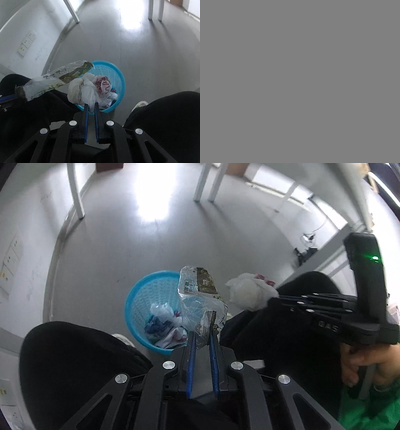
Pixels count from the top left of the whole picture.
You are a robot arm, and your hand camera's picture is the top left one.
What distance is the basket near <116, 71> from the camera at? 469mm from the camera.
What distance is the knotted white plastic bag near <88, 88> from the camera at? 123mm from the camera.
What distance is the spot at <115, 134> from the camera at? 63mm from the camera.
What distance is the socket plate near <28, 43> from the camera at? 581mm from the camera.
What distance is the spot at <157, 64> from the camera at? 674mm from the camera.
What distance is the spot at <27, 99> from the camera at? 111mm from the camera.
